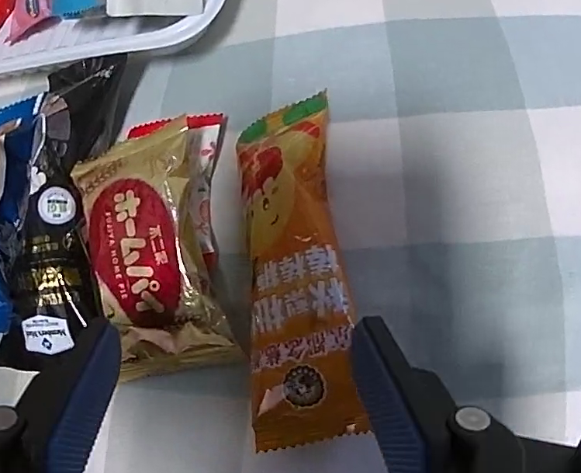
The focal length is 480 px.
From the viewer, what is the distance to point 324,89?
195mm

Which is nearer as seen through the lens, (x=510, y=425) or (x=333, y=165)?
(x=510, y=425)

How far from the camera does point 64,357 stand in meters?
0.090

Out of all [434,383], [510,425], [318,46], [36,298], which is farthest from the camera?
[318,46]

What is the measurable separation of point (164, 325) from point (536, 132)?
0.513ft

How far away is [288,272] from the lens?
0.147m

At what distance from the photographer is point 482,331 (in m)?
0.147

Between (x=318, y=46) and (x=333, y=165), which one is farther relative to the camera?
(x=318, y=46)

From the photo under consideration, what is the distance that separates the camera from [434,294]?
0.508 ft

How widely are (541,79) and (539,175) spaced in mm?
47

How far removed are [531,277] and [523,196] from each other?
30 millimetres

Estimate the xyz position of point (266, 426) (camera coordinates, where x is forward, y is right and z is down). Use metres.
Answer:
(0.138, -0.006, 0.059)

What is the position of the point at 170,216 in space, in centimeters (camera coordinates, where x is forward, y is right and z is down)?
(15.3, -4.0, -0.6)

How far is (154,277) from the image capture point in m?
0.151

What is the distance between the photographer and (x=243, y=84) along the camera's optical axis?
0.676 feet

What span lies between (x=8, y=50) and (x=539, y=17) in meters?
0.330

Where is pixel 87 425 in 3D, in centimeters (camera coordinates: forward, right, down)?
(8.5, -4.0, 3.9)

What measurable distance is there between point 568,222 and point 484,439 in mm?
110

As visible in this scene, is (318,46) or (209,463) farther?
(318,46)

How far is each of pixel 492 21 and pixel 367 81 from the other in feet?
0.229

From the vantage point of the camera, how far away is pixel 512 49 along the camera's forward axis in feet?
0.593

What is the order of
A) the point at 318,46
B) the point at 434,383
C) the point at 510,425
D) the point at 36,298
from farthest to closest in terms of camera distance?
the point at 318,46 → the point at 36,298 → the point at 510,425 → the point at 434,383

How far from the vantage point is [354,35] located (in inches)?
7.94
